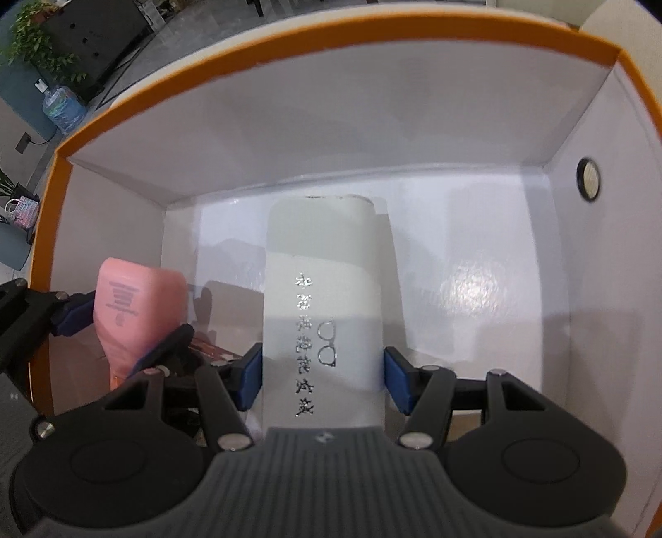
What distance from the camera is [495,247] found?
153 mm

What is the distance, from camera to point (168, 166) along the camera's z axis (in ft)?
0.52

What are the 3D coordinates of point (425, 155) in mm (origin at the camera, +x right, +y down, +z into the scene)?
(53, -68, 152)

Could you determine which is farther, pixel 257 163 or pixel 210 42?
pixel 210 42

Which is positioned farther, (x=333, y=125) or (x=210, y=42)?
(x=210, y=42)

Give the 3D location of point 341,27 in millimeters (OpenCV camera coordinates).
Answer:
(5, -81, 75)

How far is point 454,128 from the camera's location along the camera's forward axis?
0.410 ft

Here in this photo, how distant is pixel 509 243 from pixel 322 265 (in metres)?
0.11

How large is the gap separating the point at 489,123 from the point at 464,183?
0.05 m

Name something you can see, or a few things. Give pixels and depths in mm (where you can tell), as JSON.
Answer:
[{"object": "white glasses case", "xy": [323, 298]}, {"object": "orange-rimmed box", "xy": [265, 62], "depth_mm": 90}]

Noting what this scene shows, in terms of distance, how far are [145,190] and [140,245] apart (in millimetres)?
39

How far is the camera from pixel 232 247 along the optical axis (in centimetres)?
19.3

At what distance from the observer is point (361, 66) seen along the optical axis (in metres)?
0.09

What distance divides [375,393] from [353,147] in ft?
0.39

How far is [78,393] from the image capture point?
0.418 ft

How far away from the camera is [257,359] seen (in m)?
0.11

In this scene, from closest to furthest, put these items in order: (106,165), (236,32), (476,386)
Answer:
(476,386) → (106,165) → (236,32)

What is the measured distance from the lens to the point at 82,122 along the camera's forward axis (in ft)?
5.00
